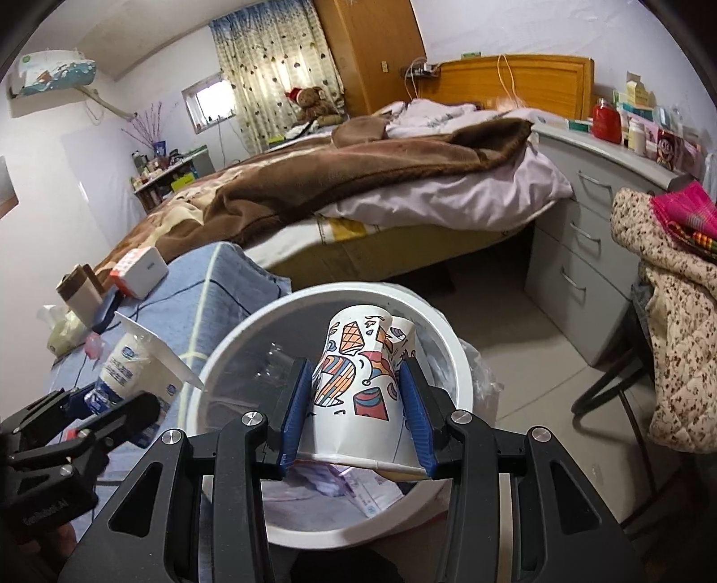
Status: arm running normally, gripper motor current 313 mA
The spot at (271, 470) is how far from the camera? The camera is 62 millimeters from the spot at (271, 470).
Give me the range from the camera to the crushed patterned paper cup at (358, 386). 97 millimeters.
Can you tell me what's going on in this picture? A gripper holds a crumpled patterned paper cup over a bin in a cluttered bedroom, with an unmade bed behind it.
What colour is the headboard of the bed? The headboard is an orange-brown wood colour.
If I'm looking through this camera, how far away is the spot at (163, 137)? It's roughly 1918 millimeters from the lens.
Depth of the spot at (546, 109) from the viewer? Roughly 656 millimeters.
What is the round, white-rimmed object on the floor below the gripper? It is a bin with some rubbish inside.
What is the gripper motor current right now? The gripper motor current is 313 mA.
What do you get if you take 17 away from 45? Taking 17 away from 45 leaves 28.
